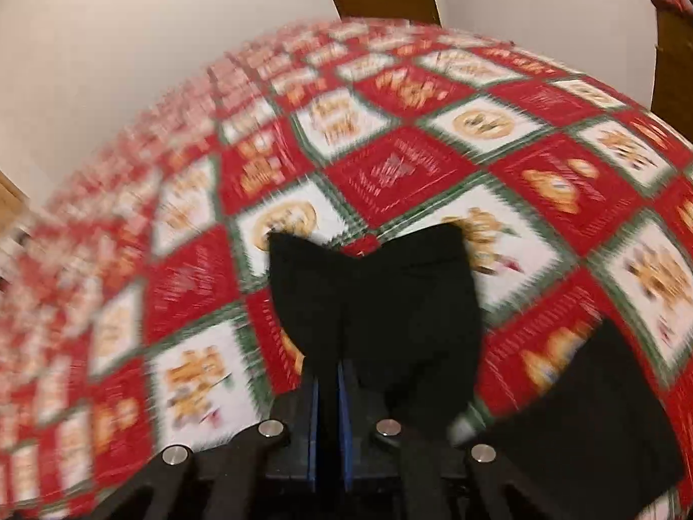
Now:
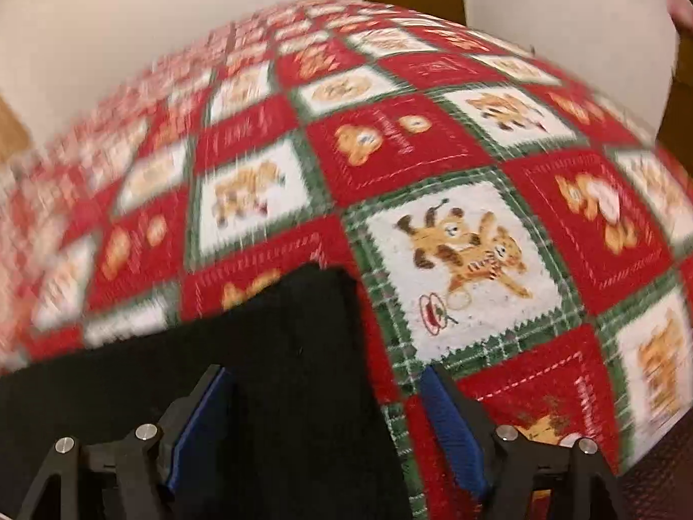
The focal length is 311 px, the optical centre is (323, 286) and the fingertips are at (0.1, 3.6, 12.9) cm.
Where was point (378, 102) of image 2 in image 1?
[536, 142]
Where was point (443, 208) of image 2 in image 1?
[645, 250]
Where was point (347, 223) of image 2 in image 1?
[597, 275]
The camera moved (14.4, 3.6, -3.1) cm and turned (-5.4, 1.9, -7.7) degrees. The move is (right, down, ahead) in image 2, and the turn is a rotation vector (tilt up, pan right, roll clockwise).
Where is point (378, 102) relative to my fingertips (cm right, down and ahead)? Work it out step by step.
Match in image 1: (536, 142)
Lens distortion: too large to triangulate
Estimated depth ≈ 22.0 cm
Right of the camera ≈ 4.5 cm
Down from the camera ≈ -15.1 cm
Offset = (right, down, depth) - fingertips = (4.5, -15.1, 22.0) - (0.1, 3.6, 12.9) = (4.4, -18.7, 9.1) cm
Would the fingertips close on that exact spot? no
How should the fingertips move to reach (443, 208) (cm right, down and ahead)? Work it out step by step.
Match in image 1: (645, 250)
Lens distortion: too large to triangulate
Estimated depth ≈ 15.4 cm
Right of the camera ≈ 6.4 cm
Down from the camera ≈ -4.2 cm
Offset = (right, down, depth) - fingertips = (6.4, -4.2, 15.4) - (0.1, 3.6, 12.9) = (6.3, -7.8, 2.5) cm
Would the fingertips close on that exact spot? no
